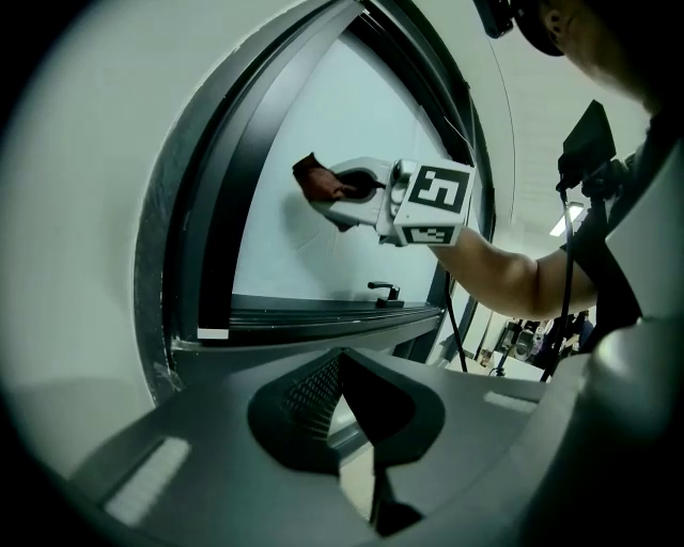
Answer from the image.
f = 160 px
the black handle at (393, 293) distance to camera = 43.4 cm
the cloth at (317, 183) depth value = 17.8 cm
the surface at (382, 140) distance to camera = 34.3 cm
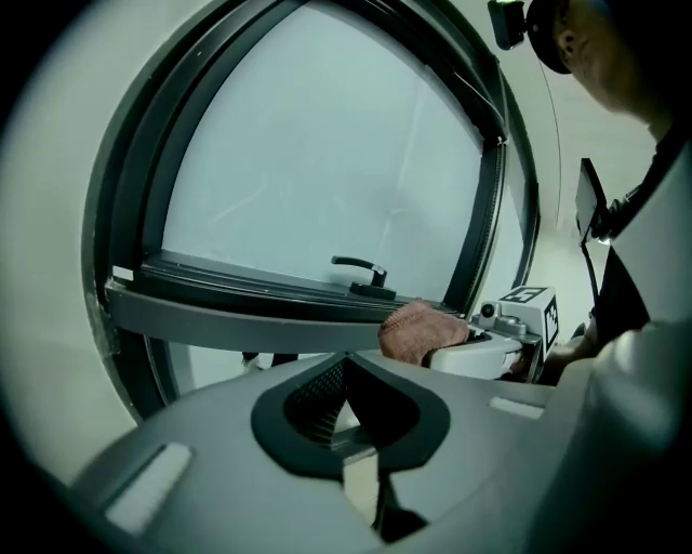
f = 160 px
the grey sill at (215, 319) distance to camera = 18.7 cm
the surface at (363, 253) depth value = 35.4 cm
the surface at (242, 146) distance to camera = 19.5 cm
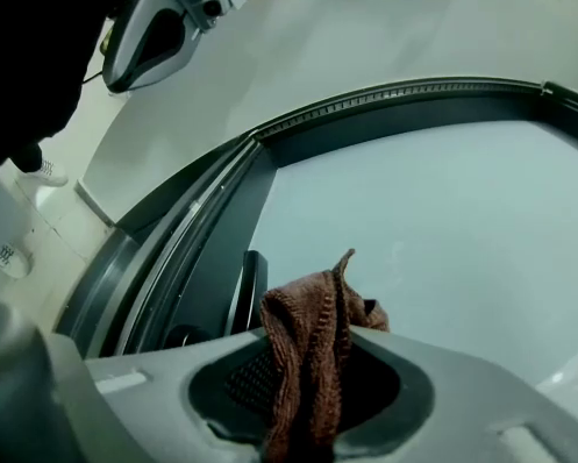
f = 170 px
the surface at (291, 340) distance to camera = 7.4 cm
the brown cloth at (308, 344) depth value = 7.2 cm
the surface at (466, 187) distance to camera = 13.6 cm
